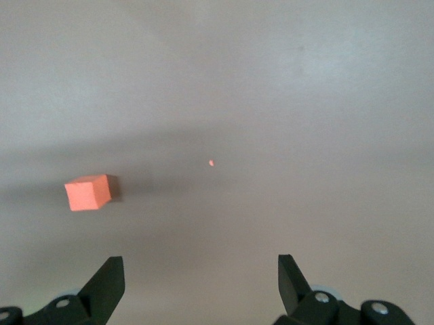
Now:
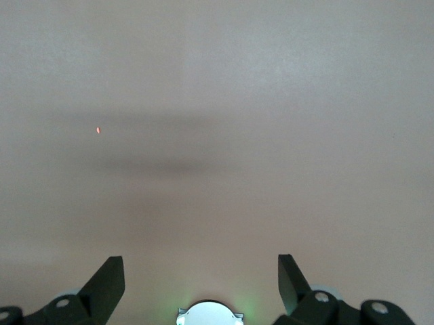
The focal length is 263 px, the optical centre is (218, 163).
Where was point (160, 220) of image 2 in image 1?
[284, 252]
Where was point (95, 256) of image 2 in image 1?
[213, 298]
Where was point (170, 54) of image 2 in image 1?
[287, 70]
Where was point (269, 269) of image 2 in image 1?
[417, 295]
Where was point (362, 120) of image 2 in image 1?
out of view
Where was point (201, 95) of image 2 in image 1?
[325, 109]
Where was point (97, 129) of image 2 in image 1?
[210, 163]
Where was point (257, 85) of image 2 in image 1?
[389, 88]
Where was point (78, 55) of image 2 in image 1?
[186, 89]
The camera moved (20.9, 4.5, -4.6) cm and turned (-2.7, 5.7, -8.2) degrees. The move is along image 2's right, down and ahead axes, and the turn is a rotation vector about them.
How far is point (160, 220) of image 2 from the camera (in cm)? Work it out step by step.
Same point in image 1: (284, 252)
Lens distortion: small
With the camera's turn undone = (284, 252) rotated by (2.7, -5.7, 8.2) degrees = (244, 243)
Shift in x = 244 - 160 = 84 px
Pixels from centre = 244 - 218 = 26 px
Depth = (focal length · move right - pixels from centre · move ahead) / shift = (263 · 20.9 - 26 · (-4.6)) / 84 = (5496.7 - (-119.6)) / 84 = 5616.3 / 84 = 66.9 cm
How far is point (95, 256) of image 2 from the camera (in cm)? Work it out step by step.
Same point in image 1: (213, 298)
Lens distortion: small
With the camera's turn undone = (213, 298) rotated by (2.7, -5.7, 8.2) degrees = (169, 280)
Shift in x = 169 - 95 = 74 px
Pixels from centre = 169 - 218 = -49 px
Depth = (focal length · move right - pixels from centre · move ahead) / shift = (263 · 20.9 - (-49) · (-4.6)) / 74 = (5496.7 - 225.4) / 74 = 5271.3 / 74 = 71.2 cm
